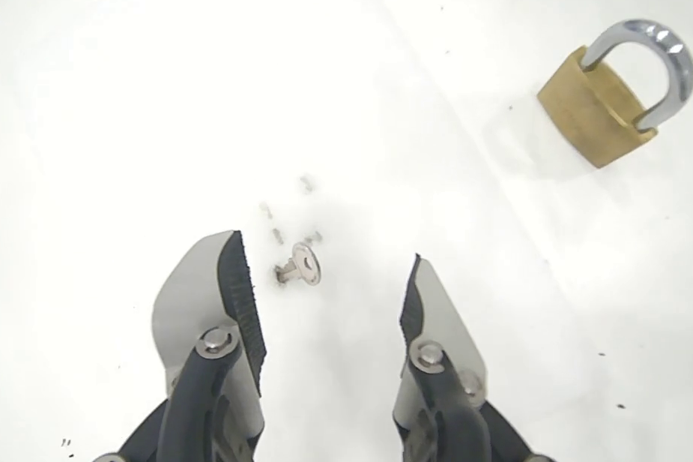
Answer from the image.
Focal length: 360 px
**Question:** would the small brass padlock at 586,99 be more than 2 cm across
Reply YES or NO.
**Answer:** YES

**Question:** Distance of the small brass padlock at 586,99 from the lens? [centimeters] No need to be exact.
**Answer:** 14 cm from the camera.

